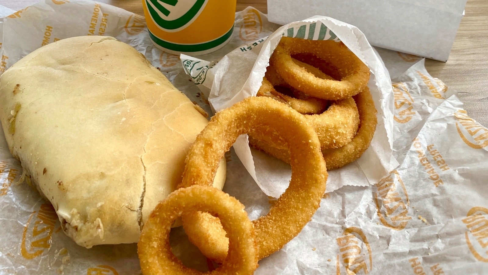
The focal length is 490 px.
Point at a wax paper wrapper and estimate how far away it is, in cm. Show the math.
Pixel: (250, 79)
Endpoints: (182, 56), (390, 142)
Size in pixels = √((390 - 182)² + (142 - 56)²) = 225 px
Real size ≈ 14.2 cm
Distance = focal length × real size / size in pixels = 490 × 14.2 / 225 = 30.9 cm
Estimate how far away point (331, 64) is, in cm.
32.8
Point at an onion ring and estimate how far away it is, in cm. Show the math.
Pixel: (300, 161)
Endpoints: (259, 97), (260, 258)
Size in pixels = √((260 - 259)² + (258 - 97)²) = 161 px
Real size ≈ 8.8 cm
Distance = focal length × real size / size in pixels = 490 × 8.8 / 161 = 26.8 cm
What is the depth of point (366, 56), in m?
0.30
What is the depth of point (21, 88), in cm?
28.4
